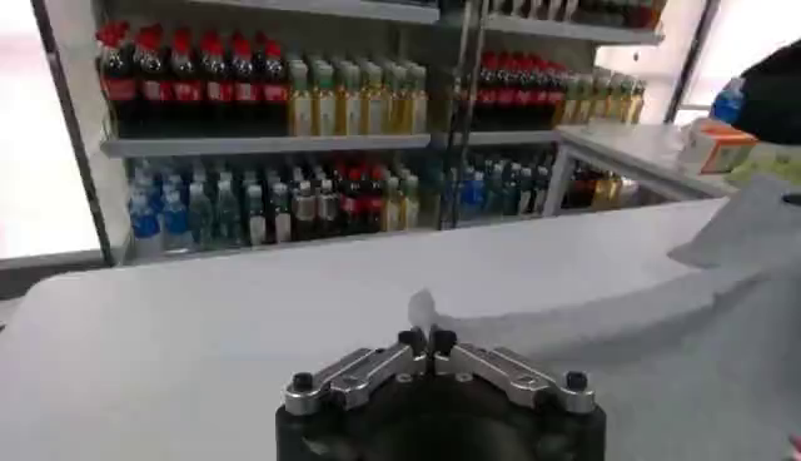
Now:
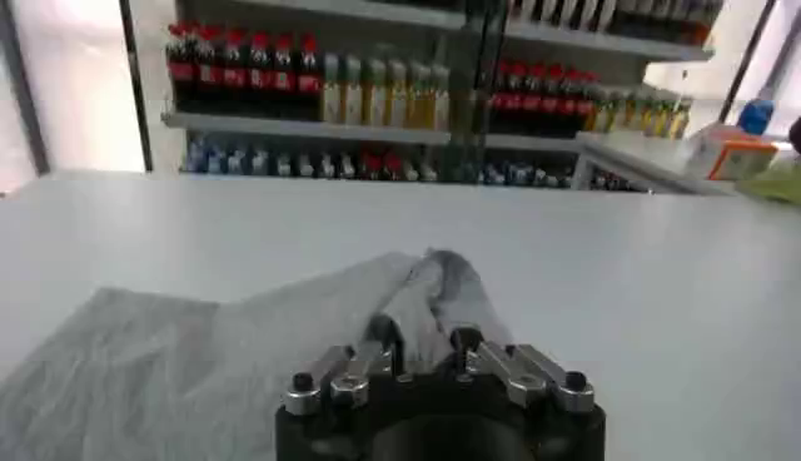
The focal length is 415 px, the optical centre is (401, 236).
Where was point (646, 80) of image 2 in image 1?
[598, 63]
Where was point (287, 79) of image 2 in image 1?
[251, 90]
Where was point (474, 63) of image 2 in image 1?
[456, 62]
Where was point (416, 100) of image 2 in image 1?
[393, 103]
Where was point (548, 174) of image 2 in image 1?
[523, 166]
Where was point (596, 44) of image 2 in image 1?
[561, 33]
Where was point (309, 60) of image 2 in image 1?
[274, 67]
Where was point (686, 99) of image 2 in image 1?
[641, 82]
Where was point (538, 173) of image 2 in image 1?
[514, 166]
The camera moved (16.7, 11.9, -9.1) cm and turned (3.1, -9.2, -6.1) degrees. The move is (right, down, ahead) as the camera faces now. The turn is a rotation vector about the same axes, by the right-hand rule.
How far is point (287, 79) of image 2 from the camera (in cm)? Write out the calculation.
In image 1: (251, 90)
Lens distortion: small
Without the rotation = (251, 90) rotated by (-3.1, 9.2, 6.1) degrees = (339, 109)
Shift in x = 339 - 287 = 52 px
Pixels from centre = 339 - 401 = -62 px
Depth = (focal length · move right - pixels from centre · move ahead) / shift = (415 · 16.7 - (-62) · (-9.1)) / 52 = (6930.5 - 564.2) / 52 = 6366.3 / 52 = 122.4 cm
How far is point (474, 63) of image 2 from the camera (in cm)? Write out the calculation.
In image 1: (456, 62)
Lens distortion: small
Without the rotation = (456, 62) rotated by (-3.1, 9.2, 6.1) degrees = (542, 92)
Shift in x = 542 - 474 = 68 px
Pixels from centre = 542 - 401 = 141 px
Depth = (focal length · move right - pixels from centre · move ahead) / shift = (415 · 16.7 - 141 · (-9.1)) / 68 = (6930.5 - (-1283.1)) / 68 = 8213.6 / 68 = 120.8 cm
